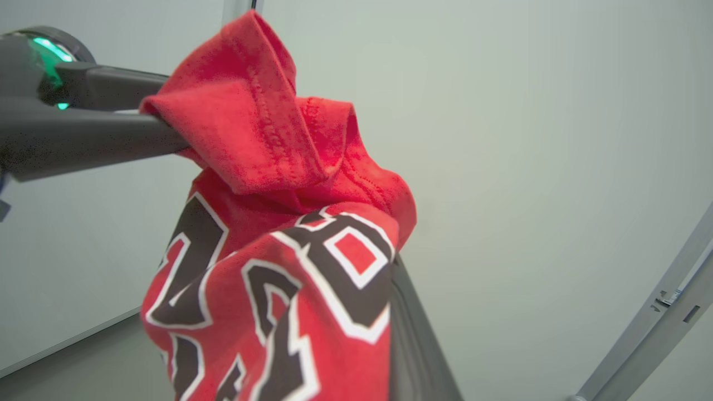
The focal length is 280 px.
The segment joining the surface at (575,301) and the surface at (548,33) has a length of 48.1 cm.
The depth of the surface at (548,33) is 42.3 cm.
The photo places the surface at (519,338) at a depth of 58.4 cm.
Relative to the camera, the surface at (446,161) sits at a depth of 56.2 cm.
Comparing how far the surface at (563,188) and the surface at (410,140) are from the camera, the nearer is the surface at (563,188).
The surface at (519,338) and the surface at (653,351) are 22.9 cm apart.
